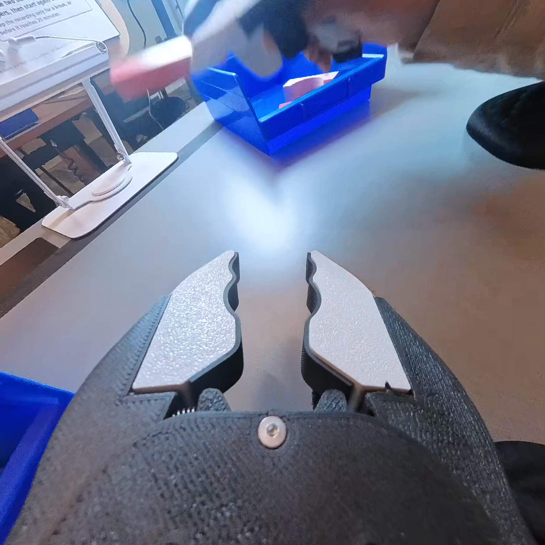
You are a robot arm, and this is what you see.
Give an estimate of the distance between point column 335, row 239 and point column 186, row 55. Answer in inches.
Roughly 7.5 in
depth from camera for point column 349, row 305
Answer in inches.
Roughly 3.5 in
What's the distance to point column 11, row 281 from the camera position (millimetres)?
Roughly 325 mm
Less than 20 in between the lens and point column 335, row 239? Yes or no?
Yes
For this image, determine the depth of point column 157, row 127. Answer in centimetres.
Roughly 193.0 cm
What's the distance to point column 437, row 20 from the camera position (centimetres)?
Roughly 16.2 cm
